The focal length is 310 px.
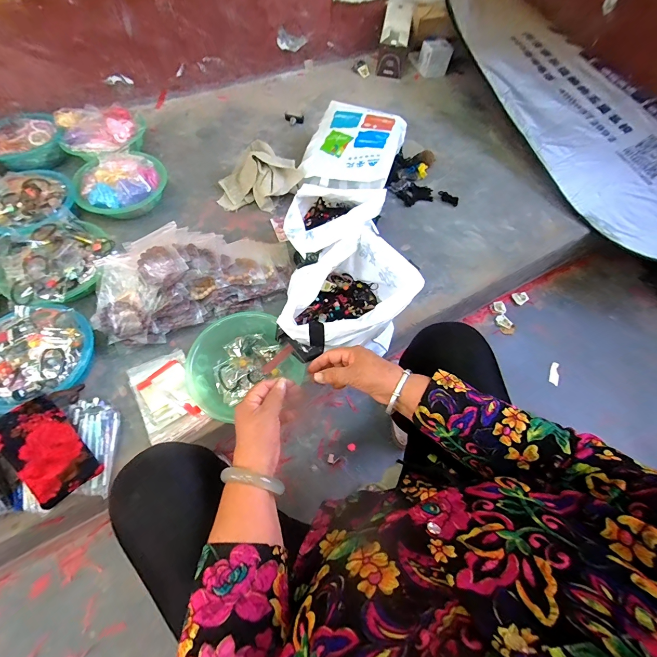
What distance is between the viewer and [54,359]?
61.8cm

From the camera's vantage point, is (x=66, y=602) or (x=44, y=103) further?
(x=44, y=103)

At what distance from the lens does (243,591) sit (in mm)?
292

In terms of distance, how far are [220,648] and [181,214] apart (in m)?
0.950

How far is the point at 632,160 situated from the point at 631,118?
20.6cm

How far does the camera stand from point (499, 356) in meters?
1.072

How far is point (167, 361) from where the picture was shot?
0.691 m

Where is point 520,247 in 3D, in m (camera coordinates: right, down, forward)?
(0.589, -0.250, 0.961)

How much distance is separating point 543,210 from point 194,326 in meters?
1.137

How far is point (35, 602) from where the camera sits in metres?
0.663

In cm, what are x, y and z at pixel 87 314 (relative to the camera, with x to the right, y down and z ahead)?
(-57.2, -3.4, 74.1)

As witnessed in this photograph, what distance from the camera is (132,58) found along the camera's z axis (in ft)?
3.420

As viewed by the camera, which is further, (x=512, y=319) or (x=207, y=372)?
(x=512, y=319)

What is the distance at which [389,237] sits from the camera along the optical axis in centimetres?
93.2

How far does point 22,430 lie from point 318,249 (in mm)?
675

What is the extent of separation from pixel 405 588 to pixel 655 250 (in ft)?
4.163

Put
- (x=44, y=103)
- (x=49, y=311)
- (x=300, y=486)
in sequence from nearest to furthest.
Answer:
(x=49, y=311)
(x=300, y=486)
(x=44, y=103)

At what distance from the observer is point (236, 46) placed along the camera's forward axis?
117.5 centimetres

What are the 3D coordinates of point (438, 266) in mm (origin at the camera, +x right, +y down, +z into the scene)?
(311, -176, 885)

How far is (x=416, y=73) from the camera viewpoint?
4.600 feet

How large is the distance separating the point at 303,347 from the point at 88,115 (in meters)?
1.009

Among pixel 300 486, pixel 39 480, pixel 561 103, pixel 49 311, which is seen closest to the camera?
pixel 39 480

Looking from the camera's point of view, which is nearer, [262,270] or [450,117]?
[262,270]
